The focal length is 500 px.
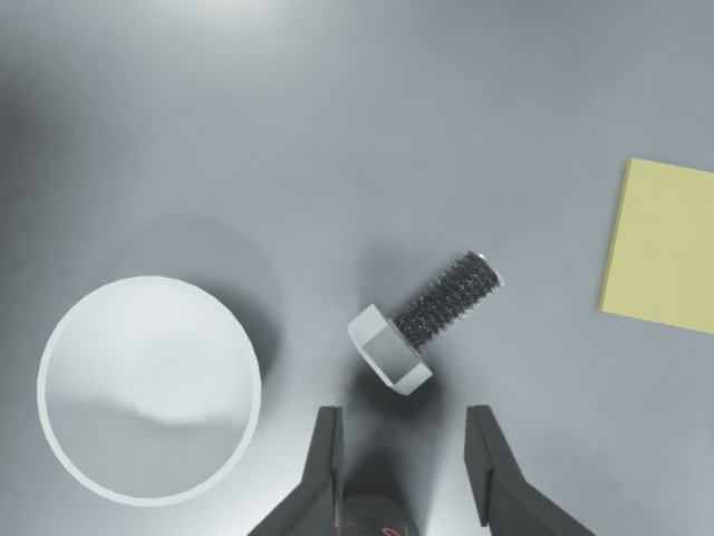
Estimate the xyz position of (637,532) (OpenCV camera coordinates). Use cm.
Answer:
(11.5, 10.8, 20.6)

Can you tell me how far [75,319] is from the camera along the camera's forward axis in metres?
0.193

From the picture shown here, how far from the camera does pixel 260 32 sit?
0.720 feet

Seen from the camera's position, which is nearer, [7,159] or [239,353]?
[239,353]

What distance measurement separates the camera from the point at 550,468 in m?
0.208

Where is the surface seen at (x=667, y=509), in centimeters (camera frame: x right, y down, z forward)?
(12.7, 9.9, 20.6)

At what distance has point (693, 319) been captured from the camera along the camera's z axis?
20.3 centimetres

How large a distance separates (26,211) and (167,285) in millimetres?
87

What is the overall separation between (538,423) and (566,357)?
0.097 feet

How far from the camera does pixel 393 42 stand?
0.710 feet

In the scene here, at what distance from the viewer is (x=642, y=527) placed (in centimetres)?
20.6

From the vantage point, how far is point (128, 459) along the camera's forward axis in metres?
0.203

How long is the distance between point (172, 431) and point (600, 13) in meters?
0.252

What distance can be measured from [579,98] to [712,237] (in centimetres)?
7.8

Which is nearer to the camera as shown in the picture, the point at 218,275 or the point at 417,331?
the point at 417,331

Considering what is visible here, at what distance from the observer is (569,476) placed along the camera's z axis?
20.8 centimetres

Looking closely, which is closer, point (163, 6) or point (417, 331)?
point (417, 331)
